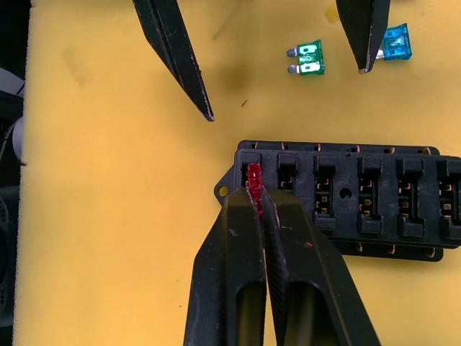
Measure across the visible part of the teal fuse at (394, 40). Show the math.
Real size: about 1.8 cm
Edges: (394, 27), (394, 60)
Size in the image = 60 - 27 = 33 px
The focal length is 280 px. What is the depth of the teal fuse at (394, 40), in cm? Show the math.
Depth = focal length * real size / size in the image = 280 * 1.8 / 33 = 15.3 cm
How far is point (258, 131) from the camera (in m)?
0.148
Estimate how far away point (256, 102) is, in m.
0.151
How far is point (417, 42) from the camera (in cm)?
14.8
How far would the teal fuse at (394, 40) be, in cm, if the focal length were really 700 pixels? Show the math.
Depth = focal length * real size / size in the image = 700 * 1.8 / 33 = 38.2 cm
